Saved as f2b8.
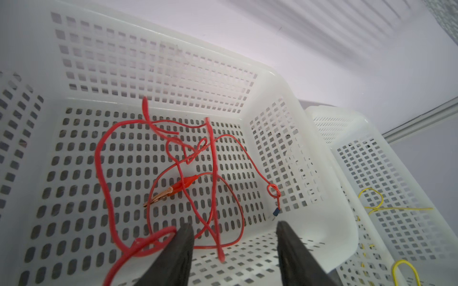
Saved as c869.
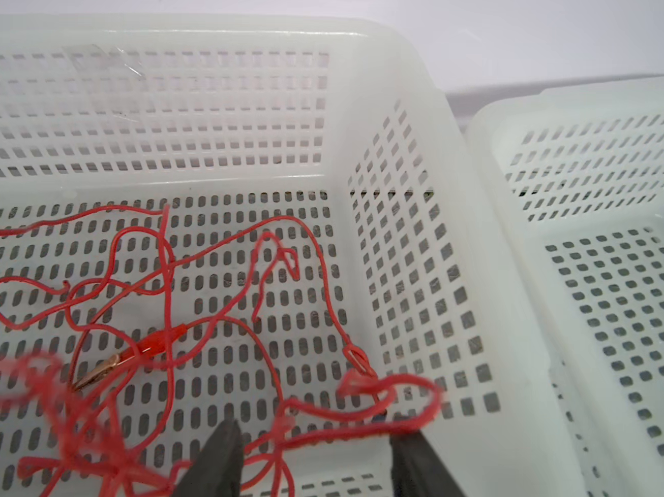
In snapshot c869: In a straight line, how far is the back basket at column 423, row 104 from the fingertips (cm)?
16.4
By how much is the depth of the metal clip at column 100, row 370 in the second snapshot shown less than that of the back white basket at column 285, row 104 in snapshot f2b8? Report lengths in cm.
6.0
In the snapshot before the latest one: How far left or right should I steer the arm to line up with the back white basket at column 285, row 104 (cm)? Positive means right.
9.1
